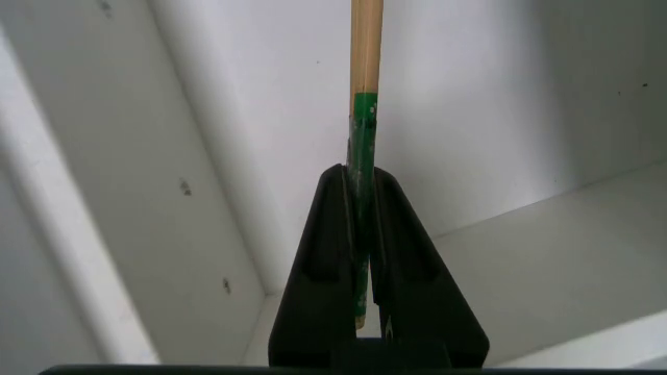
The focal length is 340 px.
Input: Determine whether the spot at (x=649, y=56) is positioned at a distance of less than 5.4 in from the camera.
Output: nope
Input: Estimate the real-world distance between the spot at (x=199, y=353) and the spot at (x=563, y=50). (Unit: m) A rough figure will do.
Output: The distance is about 0.30 m.
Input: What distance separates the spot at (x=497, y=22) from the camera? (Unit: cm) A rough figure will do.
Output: Estimated at 24 cm.
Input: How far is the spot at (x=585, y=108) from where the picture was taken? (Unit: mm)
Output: 245 mm or so.
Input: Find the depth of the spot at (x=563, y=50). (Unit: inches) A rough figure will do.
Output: Close to 9 in.
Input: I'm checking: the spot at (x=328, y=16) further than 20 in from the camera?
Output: nope
